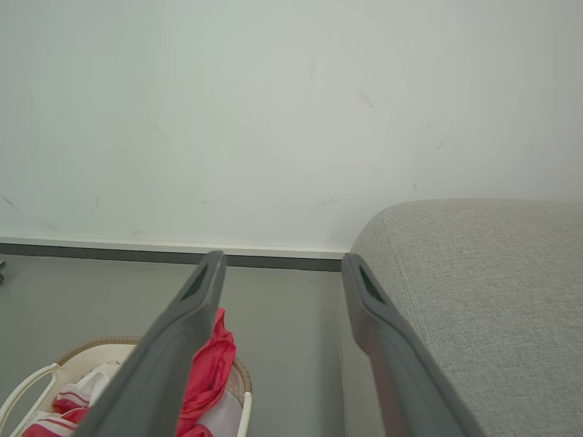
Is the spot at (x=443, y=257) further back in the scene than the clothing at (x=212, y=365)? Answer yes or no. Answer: No.
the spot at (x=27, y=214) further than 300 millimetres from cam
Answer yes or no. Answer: Yes.
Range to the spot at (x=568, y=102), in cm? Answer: The spot at (x=568, y=102) sits about 55.3 centimetres away.
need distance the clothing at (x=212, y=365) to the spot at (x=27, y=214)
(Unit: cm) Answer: roughly 76.0 centimetres
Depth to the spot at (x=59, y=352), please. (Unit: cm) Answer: Roughly 58.0 centimetres from the viewpoint.
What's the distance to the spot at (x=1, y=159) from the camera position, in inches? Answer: That's 27.8 inches.
